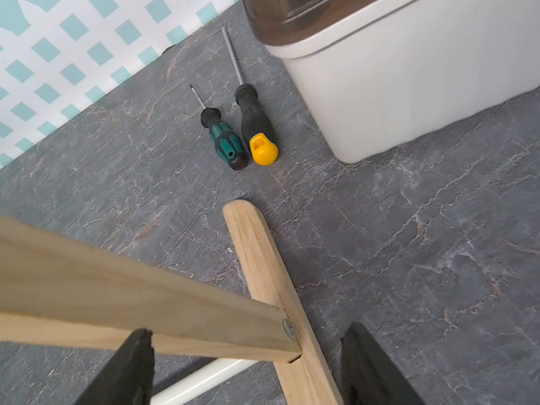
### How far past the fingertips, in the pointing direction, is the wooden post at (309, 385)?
57 millimetres in the pointing direction.

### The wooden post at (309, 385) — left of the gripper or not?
no

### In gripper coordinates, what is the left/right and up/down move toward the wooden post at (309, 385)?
The gripper should go 39 millimetres to the right and 108 millimetres down.

